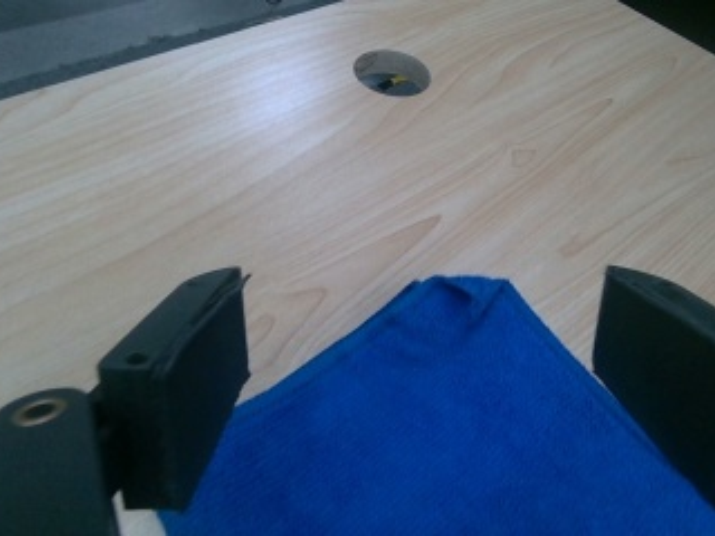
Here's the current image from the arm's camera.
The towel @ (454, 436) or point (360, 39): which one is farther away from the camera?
point (360, 39)
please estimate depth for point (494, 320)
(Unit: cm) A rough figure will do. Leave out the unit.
20
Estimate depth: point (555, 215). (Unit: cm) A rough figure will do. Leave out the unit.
25
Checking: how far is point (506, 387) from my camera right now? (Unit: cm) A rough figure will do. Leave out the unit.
19
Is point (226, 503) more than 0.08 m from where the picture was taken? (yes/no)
Yes
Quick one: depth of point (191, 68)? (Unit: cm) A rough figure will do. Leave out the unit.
29
